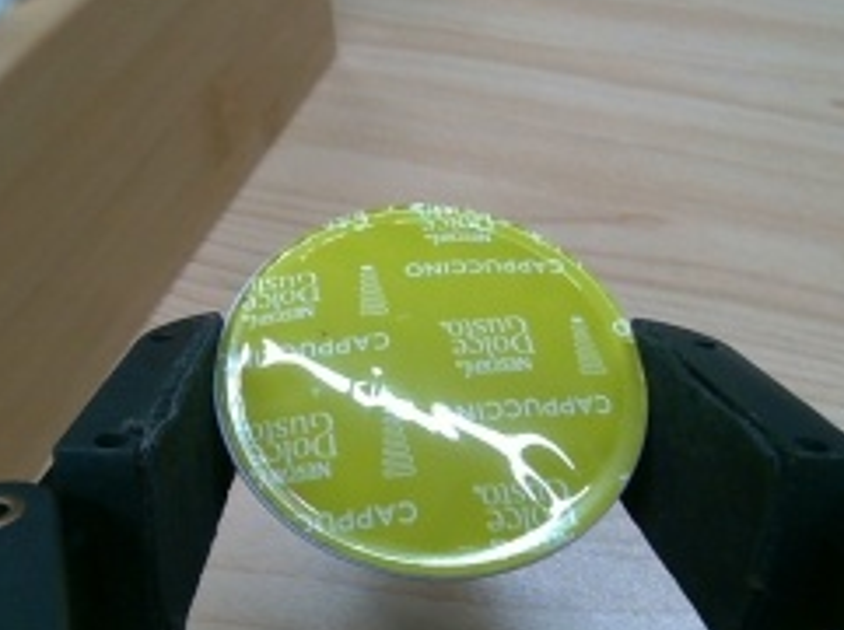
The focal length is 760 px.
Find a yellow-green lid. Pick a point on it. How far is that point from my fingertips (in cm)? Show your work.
Where the fingertips would meet: at (423, 394), depth ≈ 11.2 cm
Yellow-green lid: at (432, 393), depth ≈ 8.1 cm
Forward = object depth − fingertip depth = 8.1 − 11.2 = -3.1 cm
Right of the fingertips ≈ -0.1 cm
Down from the fingertips ≈ -0.2 cm
Straight-line distance = √(forward² + right² + down²) = √((-3.1)² + (-0.1)² + (-0.2)²) = 3.1 cm
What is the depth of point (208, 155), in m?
0.195
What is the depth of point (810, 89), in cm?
22.3
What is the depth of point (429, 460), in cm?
7.8
